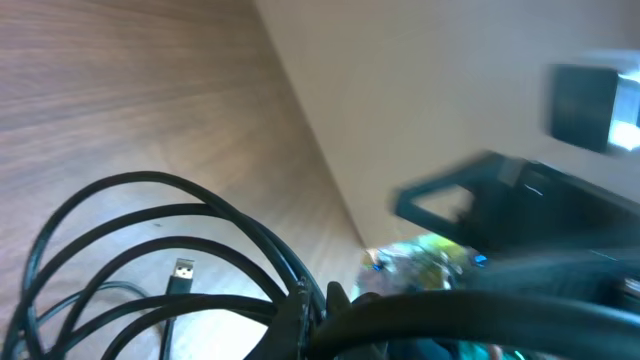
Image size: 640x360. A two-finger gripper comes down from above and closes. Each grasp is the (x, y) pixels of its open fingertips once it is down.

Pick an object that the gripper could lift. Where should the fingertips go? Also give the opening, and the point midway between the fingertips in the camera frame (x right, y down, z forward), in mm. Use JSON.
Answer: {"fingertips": [[123, 152], [169, 203]], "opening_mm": 57, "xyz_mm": [-150, -2, 280]}

